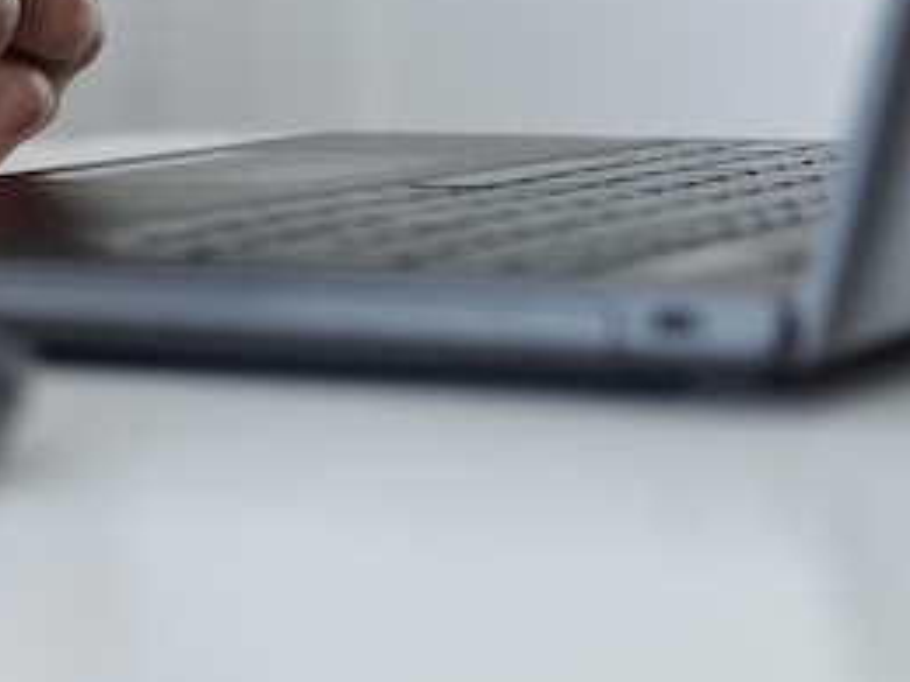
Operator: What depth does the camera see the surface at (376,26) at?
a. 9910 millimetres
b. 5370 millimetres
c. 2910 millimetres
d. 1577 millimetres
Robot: c.
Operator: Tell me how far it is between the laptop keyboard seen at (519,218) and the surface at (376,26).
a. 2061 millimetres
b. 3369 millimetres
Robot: a.
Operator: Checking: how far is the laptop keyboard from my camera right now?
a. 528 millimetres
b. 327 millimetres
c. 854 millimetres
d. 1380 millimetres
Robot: c.
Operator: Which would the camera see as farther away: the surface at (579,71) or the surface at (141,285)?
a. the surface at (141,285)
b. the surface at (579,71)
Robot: b.
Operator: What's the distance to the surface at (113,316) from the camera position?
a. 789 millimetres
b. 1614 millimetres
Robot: a.
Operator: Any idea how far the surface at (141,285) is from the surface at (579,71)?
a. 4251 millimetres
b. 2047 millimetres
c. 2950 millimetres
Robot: b.
